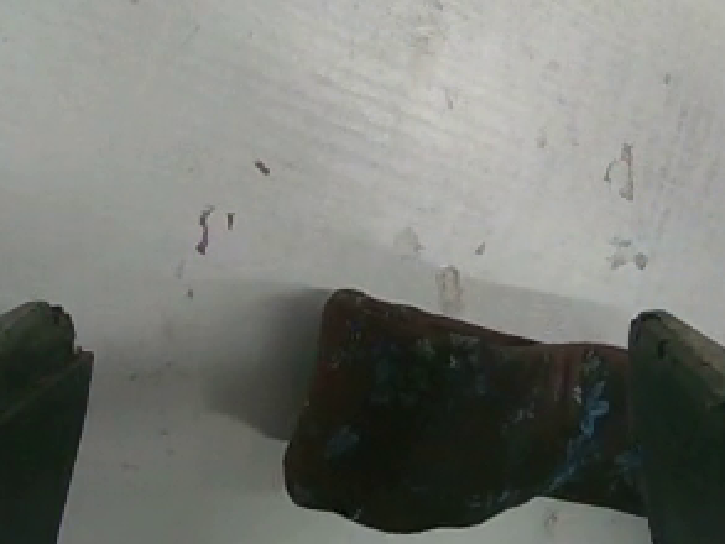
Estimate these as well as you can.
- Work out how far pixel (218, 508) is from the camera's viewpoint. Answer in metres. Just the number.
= 0.210
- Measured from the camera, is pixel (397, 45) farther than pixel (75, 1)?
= yep
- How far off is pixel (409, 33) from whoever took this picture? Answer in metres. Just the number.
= 0.216
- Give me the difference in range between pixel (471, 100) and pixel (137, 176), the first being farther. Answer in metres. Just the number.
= 0.042
